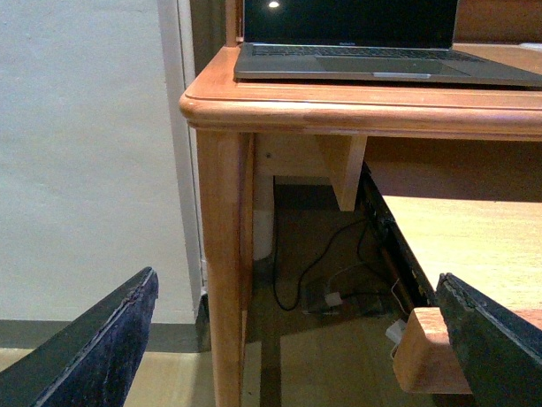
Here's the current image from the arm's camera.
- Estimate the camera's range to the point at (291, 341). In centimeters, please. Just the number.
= 92.4
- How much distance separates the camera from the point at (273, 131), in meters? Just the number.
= 0.286
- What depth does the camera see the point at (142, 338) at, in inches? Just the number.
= 3.5
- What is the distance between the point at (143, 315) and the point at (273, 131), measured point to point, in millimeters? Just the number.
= 218
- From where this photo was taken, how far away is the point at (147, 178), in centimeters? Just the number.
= 64.9
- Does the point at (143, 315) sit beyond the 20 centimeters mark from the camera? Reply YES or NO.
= NO
